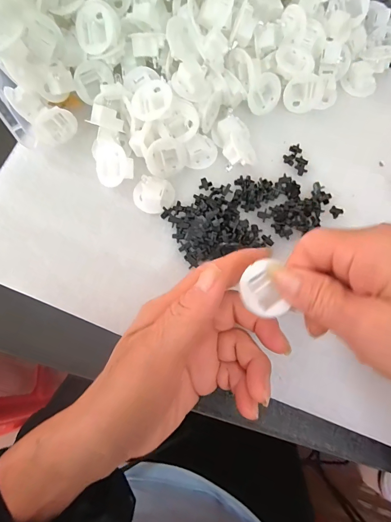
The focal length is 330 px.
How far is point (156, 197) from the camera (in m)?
0.25
